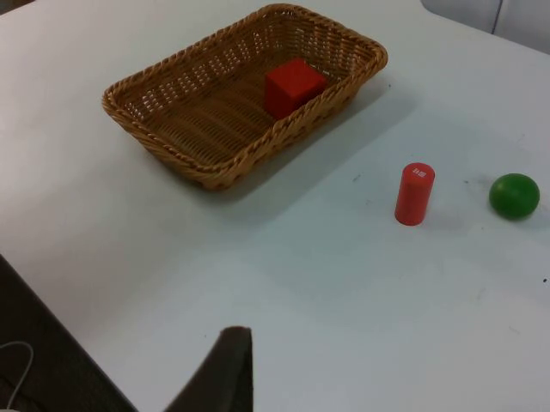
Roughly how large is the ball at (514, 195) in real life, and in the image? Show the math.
True span ≈ 4.4 cm
Edges: (514, 173), (514, 219)
Apparent span = 219 - 173 = 46 px
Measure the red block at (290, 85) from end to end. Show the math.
True span ≈ 6.7 cm
Edges: (265, 103), (314, 69)
Apparent span = sqrt((314 - 265)^2 + (103 - 69)^2) = 60 px
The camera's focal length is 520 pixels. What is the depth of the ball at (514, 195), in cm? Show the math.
Depth = focal length * true span / apparent span = 520 * 4.4 / 46 = 49.7 cm
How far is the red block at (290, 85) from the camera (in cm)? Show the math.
Depth = focal length * true span / apparent span = 520 * 6.7 / 60 = 58.1 cm
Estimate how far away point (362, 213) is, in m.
0.532
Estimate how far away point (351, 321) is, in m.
0.449
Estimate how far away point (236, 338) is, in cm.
10.8
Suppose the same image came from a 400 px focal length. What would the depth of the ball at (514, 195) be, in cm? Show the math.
Depth = focal length * true span / apparent span = 400 * 4.4 / 46 = 38.3 cm
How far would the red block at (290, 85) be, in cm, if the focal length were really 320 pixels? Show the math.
Depth = focal length * true span / apparent span = 320 * 6.7 / 60 = 35.7 cm
